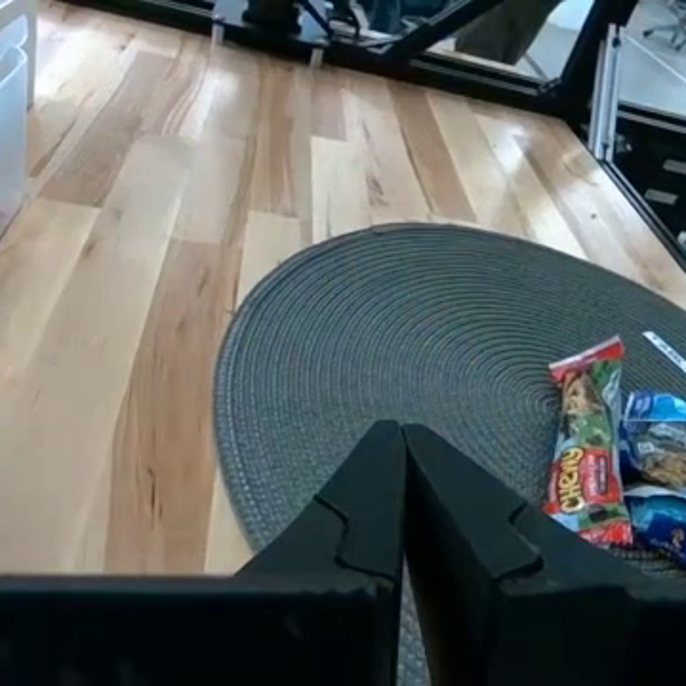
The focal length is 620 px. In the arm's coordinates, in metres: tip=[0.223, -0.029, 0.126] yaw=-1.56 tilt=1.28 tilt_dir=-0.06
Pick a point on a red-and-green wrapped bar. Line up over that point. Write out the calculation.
Red-and-green wrapped bar: pixel (585, 454)
Going straight down, the gripper lands: below the image
Gap right in the image ≈ 0.119 m
Gap up in the image ≈ 0.116 m
Image right, in the arm's axes = (cos(yaw), sin(yaw)) = (cos(-1.56), sin(-1.56)) = (0.011, -1.000)
Image up, in the arm's axes = (-sin(yaw), cos(yaw)) = (1.000, 0.011)
Move = gap right × image right + gap up × image up = 0.119 × (0.011, -1.000) + 0.116 × (1.000, 0.011) = (0.117, -0.118) m
Target = tip + move = (0.223, -0.029) + (0.117, -0.118) = (0.340, -0.147) m
Distance to move = √(0.117² + (-0.118)²) = 0.166 m
Lined up already (within 0.02 m)? 0.166 ≥ 0.02, so no
